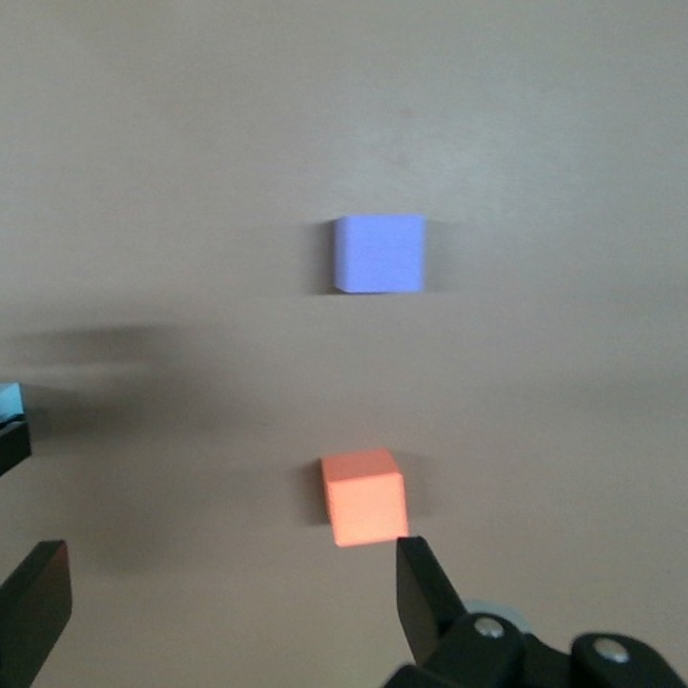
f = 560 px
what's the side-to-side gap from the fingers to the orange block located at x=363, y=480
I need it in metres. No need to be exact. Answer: Right: 0.09 metres
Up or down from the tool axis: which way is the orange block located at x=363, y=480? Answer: Down
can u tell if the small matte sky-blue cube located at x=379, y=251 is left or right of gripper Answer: Right
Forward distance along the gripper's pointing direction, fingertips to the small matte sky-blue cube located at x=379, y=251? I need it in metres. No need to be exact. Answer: Around 0.28 metres
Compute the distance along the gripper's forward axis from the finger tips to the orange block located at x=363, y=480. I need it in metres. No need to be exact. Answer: Around 0.30 metres
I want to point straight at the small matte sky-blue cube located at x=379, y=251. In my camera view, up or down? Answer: Up
